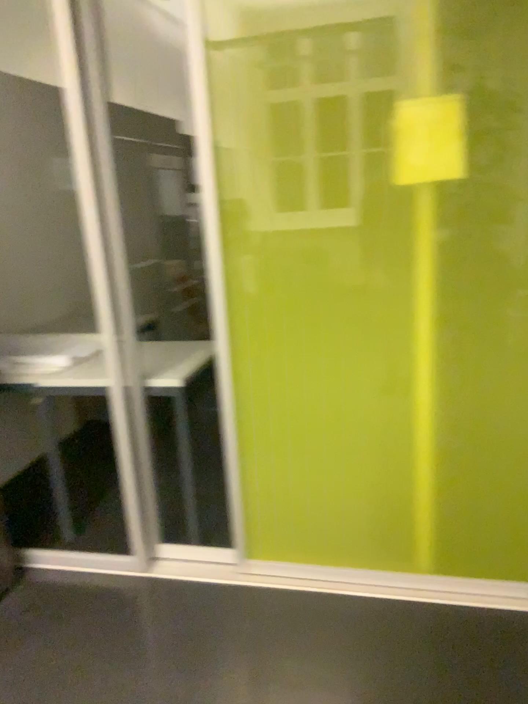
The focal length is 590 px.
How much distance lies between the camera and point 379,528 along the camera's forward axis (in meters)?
2.06

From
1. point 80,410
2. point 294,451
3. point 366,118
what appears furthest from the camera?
point 80,410

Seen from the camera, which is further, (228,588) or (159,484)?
(159,484)

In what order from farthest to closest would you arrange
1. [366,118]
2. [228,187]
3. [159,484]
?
[159,484] → [228,187] → [366,118]

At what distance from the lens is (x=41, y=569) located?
228 centimetres

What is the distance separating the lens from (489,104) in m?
1.64

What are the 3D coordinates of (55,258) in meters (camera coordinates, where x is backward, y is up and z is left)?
(-3.23, 0.47, 1.14)

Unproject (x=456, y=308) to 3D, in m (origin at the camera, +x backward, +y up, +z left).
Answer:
(-1.81, 0.11, -0.59)

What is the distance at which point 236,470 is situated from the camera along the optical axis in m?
2.10

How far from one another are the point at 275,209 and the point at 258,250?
14cm

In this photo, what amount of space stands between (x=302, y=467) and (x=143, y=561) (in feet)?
2.45

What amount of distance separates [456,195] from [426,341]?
1.47ft

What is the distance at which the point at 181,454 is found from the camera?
9.89 ft

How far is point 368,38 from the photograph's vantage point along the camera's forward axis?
1.68 metres

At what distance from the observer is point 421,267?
70.8 inches

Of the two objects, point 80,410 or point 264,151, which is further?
point 80,410

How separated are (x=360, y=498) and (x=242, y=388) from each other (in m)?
0.56

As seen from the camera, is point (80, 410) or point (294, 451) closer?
point (294, 451)

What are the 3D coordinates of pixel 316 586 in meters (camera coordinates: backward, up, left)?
(-2.09, -0.85, -0.19)

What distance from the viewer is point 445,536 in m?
2.00

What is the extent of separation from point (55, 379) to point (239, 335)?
2.67ft

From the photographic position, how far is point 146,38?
1.83 m

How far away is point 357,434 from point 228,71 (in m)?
1.22
